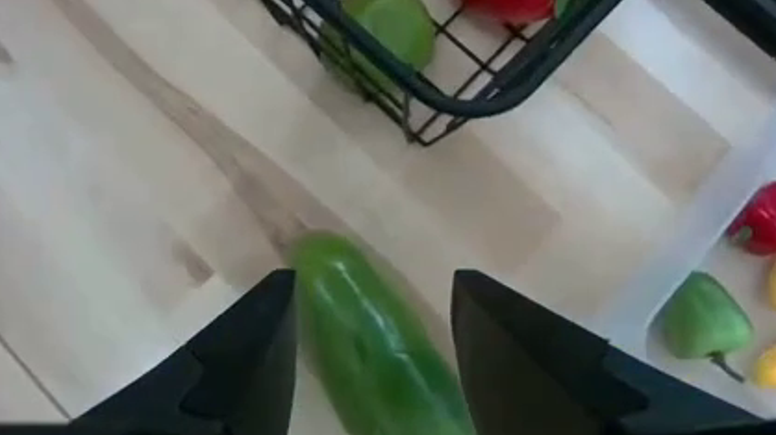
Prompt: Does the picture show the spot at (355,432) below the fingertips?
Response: Yes.

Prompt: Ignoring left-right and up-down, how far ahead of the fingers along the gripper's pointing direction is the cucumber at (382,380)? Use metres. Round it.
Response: 0.09 meters.

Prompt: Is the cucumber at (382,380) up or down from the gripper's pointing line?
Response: Down.

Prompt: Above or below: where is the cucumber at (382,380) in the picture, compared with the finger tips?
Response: Below.

